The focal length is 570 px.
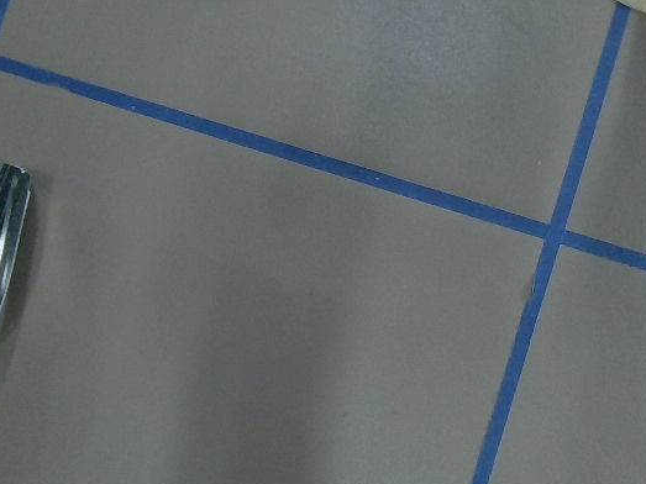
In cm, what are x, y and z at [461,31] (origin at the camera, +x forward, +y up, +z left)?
(37.8, 14.0, -9.2)

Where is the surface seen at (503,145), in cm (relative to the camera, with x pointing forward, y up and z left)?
(37.3, 6.4, -11.8)

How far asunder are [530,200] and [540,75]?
8.3cm

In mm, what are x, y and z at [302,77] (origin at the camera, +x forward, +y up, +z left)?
(382, 111, 14)

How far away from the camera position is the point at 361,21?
0.382 m

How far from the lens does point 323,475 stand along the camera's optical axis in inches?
14.46

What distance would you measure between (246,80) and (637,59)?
259 mm

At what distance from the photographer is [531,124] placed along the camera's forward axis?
0.373 metres

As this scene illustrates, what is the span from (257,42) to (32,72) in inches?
6.14

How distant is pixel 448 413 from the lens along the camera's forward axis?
0.366 metres

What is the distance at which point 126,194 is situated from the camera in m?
0.383

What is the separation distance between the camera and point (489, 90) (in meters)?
0.375

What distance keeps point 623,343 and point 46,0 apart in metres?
0.448

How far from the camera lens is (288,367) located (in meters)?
0.372

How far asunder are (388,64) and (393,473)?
0.266m

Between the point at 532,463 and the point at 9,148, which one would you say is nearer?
the point at 532,463

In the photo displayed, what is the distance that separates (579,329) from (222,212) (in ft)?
0.796

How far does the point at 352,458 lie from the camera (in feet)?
1.204

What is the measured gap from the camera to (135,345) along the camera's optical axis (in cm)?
37.7
